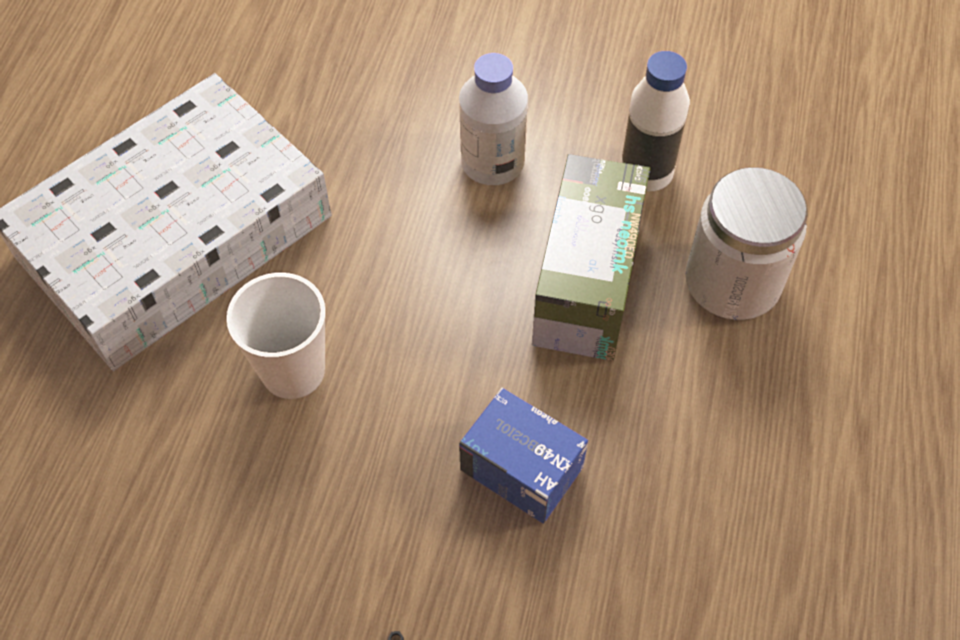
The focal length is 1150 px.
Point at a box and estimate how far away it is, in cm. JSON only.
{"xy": [522, 454], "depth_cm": 79.9}
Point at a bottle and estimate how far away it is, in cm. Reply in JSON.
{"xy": [657, 118], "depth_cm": 89.7}
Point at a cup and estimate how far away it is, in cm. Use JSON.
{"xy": [281, 327], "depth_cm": 87.7}
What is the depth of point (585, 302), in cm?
83.0
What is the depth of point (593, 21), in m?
1.076
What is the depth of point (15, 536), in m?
0.821
